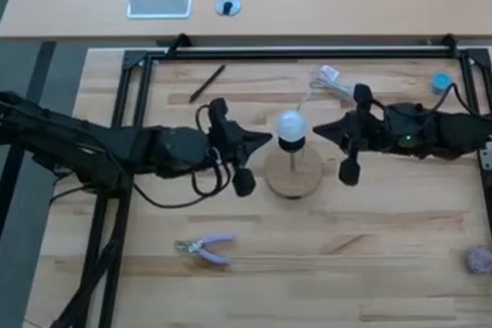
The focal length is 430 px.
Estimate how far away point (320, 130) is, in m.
0.834
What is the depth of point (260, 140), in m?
0.829
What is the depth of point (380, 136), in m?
0.775
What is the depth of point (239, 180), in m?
0.767
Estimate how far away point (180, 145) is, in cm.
68.1
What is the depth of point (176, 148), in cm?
67.9
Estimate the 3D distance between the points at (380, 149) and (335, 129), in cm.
9.7
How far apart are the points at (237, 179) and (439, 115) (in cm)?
37.7
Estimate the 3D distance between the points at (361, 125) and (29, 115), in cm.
53.5
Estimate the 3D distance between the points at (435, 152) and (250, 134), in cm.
33.8
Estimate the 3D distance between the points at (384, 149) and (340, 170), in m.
0.087
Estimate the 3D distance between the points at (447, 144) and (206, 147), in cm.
42.0
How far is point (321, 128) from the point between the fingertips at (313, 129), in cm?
2.1
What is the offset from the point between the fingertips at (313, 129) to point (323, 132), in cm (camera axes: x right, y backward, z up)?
1.8, 1.8, -0.5
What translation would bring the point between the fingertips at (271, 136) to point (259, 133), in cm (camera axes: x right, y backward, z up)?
-2.3, 1.6, 0.6
